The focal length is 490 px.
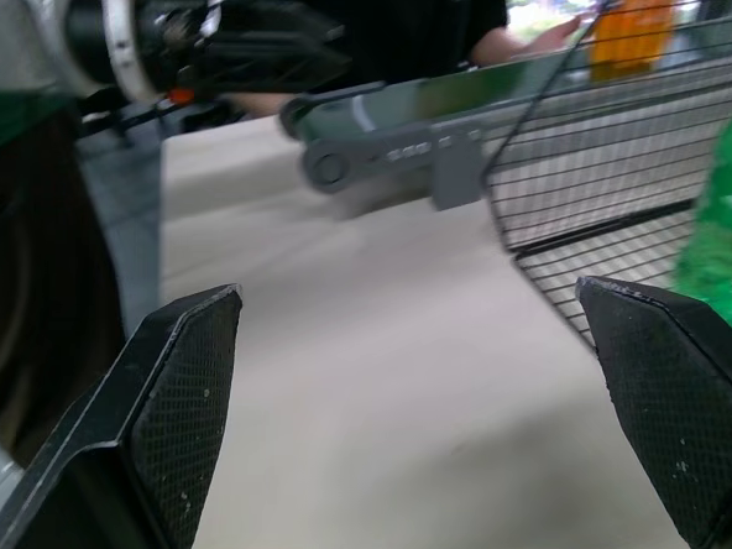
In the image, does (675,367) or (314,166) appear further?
(314,166)

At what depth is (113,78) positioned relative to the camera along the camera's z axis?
26.8cm

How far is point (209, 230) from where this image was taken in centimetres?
39.4

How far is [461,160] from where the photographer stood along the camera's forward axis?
361mm

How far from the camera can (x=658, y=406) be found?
75 millimetres

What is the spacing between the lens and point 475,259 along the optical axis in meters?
0.327

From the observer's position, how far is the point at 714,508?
0.064 meters

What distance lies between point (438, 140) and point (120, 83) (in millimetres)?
204

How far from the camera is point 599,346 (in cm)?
9.4

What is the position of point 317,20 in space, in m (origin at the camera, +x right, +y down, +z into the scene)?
(-0.024, -0.126, 0.240)

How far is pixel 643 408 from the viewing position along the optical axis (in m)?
0.079

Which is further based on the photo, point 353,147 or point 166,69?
point 353,147

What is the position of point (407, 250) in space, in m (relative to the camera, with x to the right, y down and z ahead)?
(0.029, -0.017, 0.344)

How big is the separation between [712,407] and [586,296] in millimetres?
38

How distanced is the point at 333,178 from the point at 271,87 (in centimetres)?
9.7

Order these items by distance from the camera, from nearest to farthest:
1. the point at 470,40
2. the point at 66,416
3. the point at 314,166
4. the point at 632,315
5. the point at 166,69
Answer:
1. the point at 66,416
2. the point at 632,315
3. the point at 166,69
4. the point at 314,166
5. the point at 470,40

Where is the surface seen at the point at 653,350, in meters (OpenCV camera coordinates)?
(0.045, 0.012, 0.076)

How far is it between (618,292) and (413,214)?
29.8 cm

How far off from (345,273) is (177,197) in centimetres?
21.6

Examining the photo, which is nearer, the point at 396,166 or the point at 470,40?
the point at 396,166

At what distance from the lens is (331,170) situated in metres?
0.339

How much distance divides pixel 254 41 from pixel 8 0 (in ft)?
0.453

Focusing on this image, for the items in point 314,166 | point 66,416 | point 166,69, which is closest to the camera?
point 66,416
